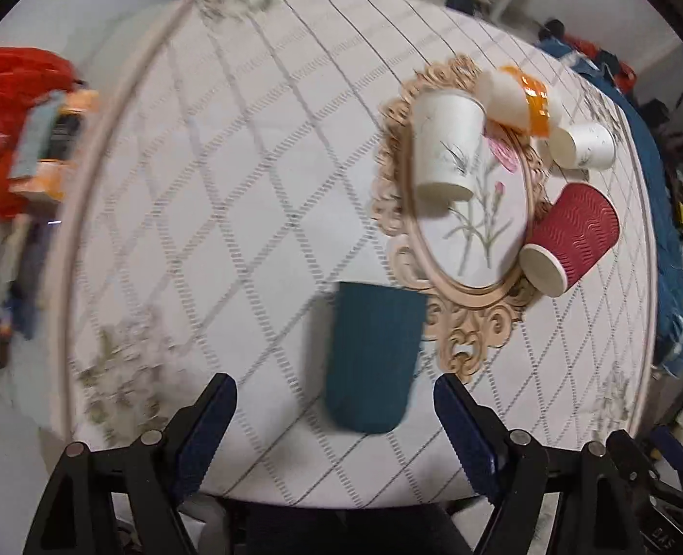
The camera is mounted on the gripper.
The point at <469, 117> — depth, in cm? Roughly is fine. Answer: 21 centimetres
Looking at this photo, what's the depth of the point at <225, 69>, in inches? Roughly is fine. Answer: 10 inches
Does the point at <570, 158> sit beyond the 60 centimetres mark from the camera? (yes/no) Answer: No
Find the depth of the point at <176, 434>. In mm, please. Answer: 69 millimetres
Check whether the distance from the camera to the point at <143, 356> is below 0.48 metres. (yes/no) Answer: Yes
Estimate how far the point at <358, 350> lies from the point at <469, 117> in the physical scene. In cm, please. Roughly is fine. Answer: 21 centimetres
